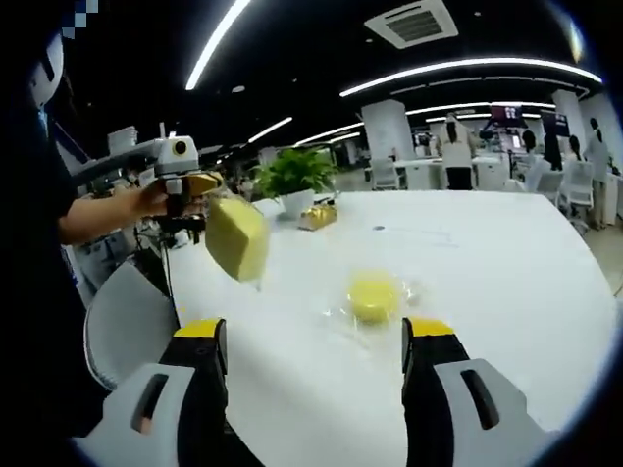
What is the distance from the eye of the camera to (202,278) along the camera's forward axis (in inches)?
22.24

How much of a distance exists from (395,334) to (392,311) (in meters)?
0.038

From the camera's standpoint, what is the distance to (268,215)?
1.232 metres

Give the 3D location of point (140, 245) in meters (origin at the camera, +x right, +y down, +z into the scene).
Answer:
(-1.173, 0.091, 1.069)

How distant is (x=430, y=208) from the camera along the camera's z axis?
0.698 m

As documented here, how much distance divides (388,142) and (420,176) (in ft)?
8.563

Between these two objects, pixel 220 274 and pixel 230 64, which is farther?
pixel 230 64

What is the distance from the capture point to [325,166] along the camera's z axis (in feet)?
3.003

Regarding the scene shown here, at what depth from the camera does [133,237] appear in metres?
1.070

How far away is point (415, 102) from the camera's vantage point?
177.47 inches

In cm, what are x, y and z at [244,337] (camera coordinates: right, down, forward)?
(-11.1, 17.2, 30.2)

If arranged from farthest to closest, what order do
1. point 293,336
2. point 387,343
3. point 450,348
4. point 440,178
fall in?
point 440,178, point 293,336, point 387,343, point 450,348

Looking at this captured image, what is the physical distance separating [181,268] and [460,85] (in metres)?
6.397

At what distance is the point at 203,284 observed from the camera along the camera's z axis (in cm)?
52.4

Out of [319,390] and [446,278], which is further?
[446,278]

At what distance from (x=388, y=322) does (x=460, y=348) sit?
0.229m

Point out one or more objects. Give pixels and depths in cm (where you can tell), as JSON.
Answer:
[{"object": "gold packet", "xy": [318, 215], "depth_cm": 76.0}, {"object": "grey mesh chair", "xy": [125, 322]}, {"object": "potted plant", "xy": [296, 176], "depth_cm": 87.1}, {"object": "bagged yellow block", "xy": [236, 238], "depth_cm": 20.5}, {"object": "table", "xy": [488, 273], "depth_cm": 27.7}]

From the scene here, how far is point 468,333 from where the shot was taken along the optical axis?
0.192 metres
